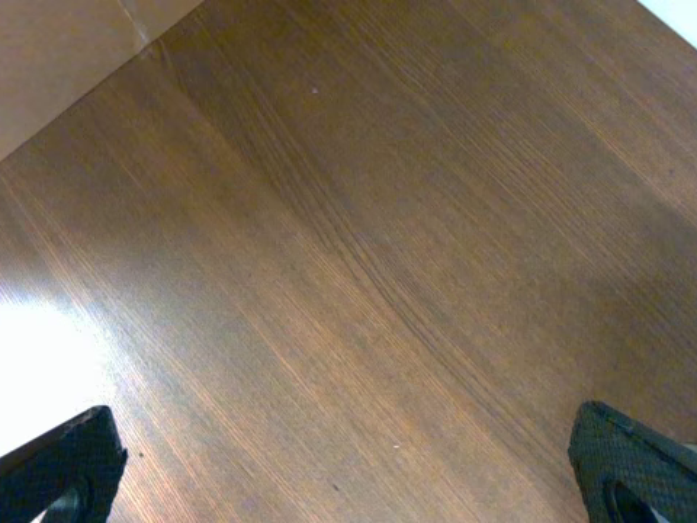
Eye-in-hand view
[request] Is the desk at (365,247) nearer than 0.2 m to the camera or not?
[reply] no
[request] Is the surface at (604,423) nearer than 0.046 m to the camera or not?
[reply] no
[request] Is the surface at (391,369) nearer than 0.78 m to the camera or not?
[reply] yes
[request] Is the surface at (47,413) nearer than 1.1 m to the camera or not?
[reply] yes
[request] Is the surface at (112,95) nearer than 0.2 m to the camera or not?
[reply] no
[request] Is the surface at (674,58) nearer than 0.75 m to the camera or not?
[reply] yes
